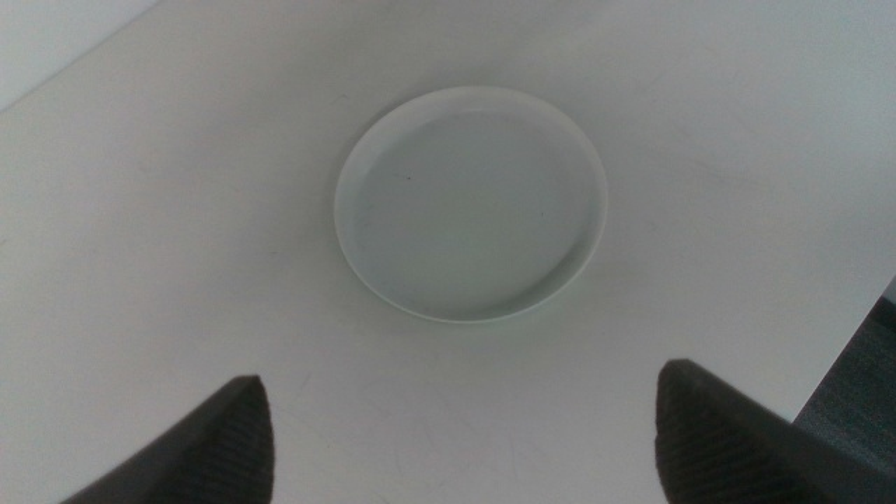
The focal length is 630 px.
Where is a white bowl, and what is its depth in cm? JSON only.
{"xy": [471, 189], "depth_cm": 46.2}
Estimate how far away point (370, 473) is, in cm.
37.8
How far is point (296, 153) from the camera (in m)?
0.498
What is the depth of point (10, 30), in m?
0.505
